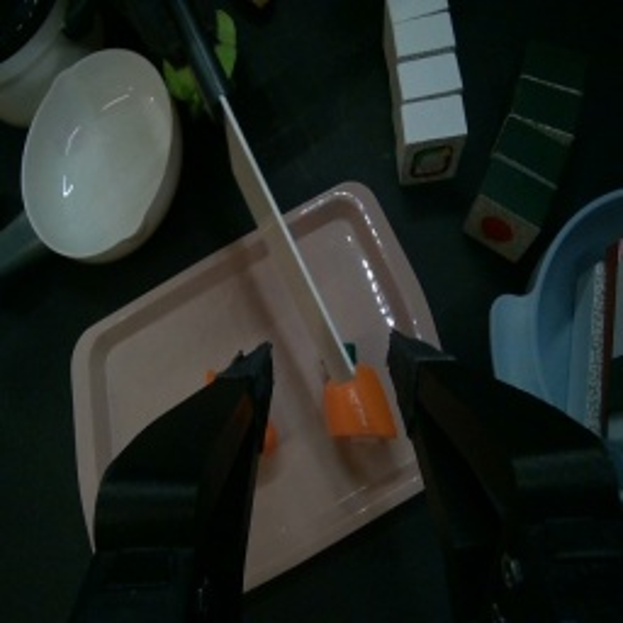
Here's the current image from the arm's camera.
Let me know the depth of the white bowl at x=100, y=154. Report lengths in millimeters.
281 millimeters.
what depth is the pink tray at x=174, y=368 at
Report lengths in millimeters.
248 millimeters.
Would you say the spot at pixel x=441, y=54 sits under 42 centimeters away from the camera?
Yes.
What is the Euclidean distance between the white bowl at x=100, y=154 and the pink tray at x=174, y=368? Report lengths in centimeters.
13.8 centimeters.
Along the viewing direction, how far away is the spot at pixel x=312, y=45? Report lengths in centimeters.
29.9 centimeters.
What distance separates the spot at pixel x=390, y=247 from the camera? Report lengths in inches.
9.6 inches.
